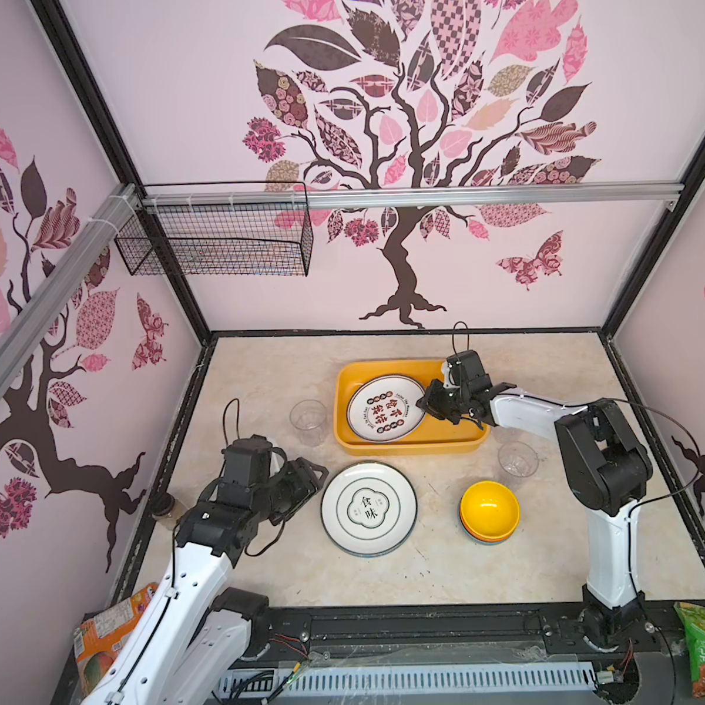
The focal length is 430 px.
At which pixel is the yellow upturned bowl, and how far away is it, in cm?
(489, 512), 87.3 cm
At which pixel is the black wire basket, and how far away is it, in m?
(157, 241), 0.988 m
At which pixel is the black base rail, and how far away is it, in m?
(549, 632), 0.755 m
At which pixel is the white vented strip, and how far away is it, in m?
(220, 682), 0.721 m
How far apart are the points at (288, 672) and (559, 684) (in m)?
0.460
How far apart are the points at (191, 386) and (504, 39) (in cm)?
107.7
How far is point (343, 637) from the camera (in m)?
0.770
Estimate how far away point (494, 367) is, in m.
1.161
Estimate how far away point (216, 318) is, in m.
1.291
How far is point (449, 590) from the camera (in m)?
0.813
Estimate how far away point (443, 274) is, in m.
1.155
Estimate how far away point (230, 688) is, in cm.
72.0
